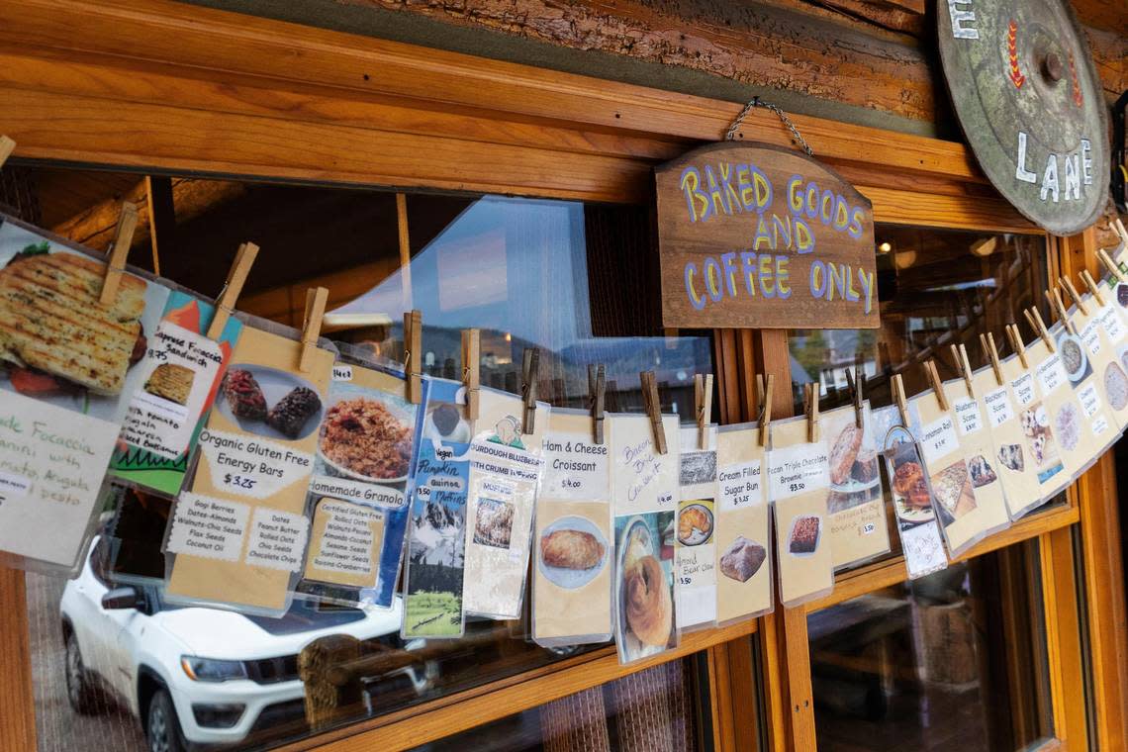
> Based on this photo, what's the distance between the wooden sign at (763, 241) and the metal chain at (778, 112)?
About 0.18 metres apart.
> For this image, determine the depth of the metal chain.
1.37 metres.
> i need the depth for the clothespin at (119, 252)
Close to 0.88 metres.
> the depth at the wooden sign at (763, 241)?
1.31 metres from the camera.
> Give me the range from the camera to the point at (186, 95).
Roughly 0.97 metres.
